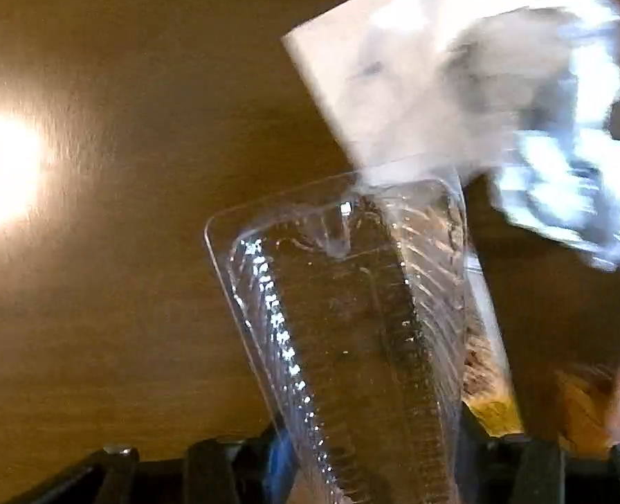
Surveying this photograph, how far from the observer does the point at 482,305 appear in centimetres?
21.3

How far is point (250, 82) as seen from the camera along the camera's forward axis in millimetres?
193

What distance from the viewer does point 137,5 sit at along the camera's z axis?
7.25 inches

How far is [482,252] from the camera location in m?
0.211

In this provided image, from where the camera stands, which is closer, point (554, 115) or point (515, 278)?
point (554, 115)

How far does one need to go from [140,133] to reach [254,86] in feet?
0.160

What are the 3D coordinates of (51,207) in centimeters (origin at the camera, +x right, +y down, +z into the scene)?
(-11.2, -2.0, 20.3)

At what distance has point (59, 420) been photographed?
22.8cm

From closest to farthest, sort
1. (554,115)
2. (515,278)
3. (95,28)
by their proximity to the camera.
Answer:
1. (554,115)
2. (95,28)
3. (515,278)

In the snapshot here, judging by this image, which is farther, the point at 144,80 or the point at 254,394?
the point at 254,394

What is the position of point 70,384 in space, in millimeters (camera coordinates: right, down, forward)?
(-116, 60, 223)

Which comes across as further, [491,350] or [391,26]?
[491,350]

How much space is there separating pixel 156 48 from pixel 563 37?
14.8 cm

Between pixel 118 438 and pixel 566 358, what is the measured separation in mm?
222

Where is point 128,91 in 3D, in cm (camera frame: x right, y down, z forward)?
(-7.4, -6.4, 19.3)

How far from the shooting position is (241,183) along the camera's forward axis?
0.203m

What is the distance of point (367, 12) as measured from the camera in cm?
18.7

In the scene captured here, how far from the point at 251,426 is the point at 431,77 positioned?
16.9 cm

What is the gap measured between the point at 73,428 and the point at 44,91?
0.157 meters

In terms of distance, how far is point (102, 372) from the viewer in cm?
22.1

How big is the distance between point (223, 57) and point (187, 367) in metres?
0.131

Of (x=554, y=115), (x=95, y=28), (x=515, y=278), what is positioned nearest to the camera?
(x=554, y=115)

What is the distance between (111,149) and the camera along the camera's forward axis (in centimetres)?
19.8
